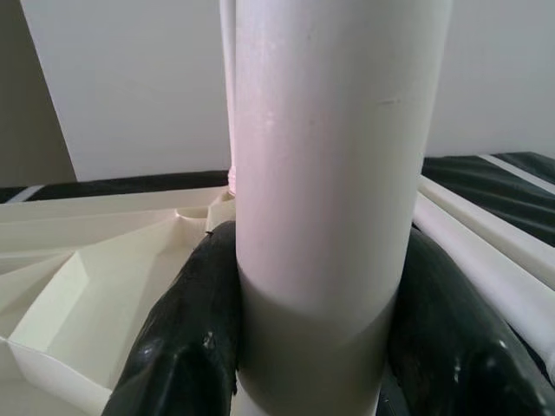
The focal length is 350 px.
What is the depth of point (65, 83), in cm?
54.1
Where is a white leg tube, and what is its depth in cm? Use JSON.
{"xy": [338, 75], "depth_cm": 5.3}
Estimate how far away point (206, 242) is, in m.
0.075
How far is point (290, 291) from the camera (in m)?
0.062
